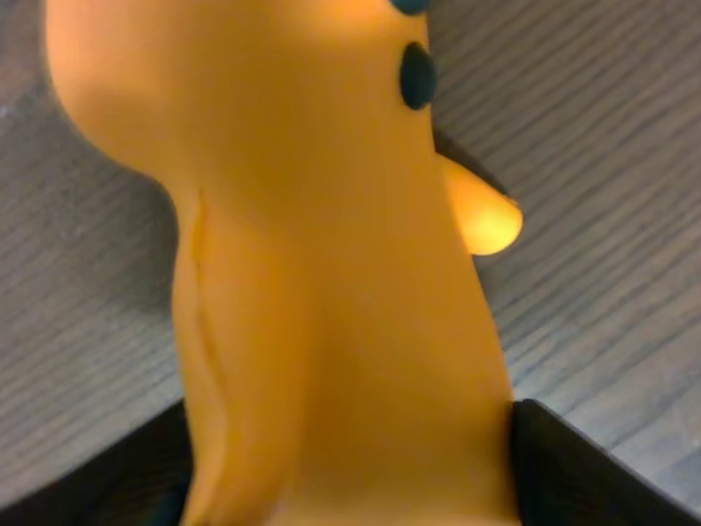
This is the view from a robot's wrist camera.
The range from the camera to pixel <75, 117> is 12.2cm.
The range from the camera to pixel <427, 78> is 11.9cm.
The range from the camera to pixel <525, 108> is 12.4cm.
The range from the camera to pixel <170, 224> is 12.8cm.
